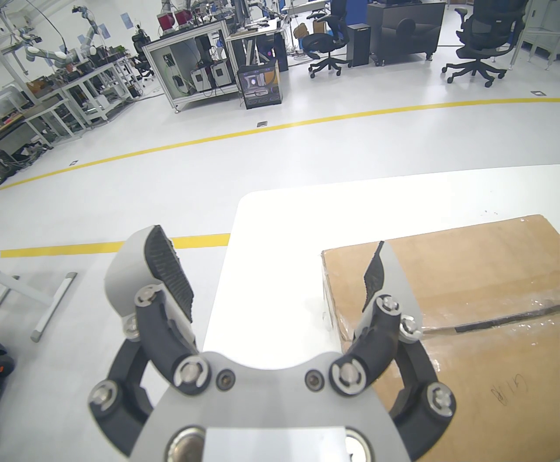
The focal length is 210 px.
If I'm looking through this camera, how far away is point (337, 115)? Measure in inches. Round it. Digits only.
84
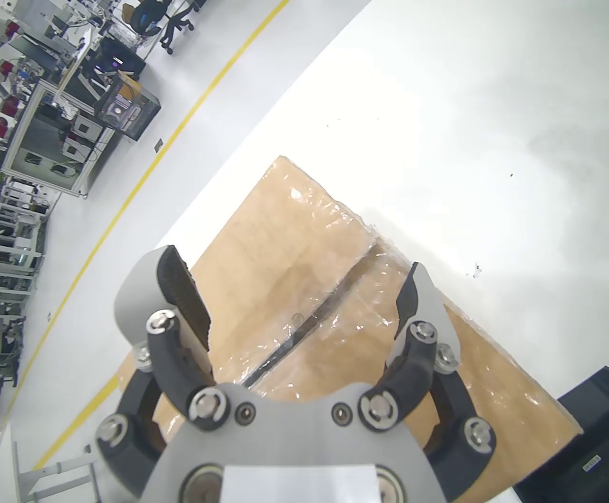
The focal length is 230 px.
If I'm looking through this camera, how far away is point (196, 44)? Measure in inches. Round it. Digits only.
87
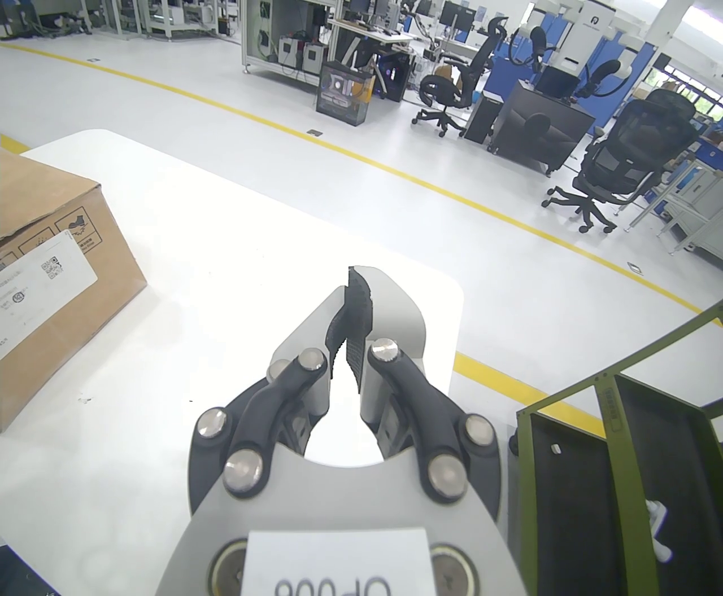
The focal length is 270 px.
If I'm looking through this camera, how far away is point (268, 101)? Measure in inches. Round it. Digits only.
102
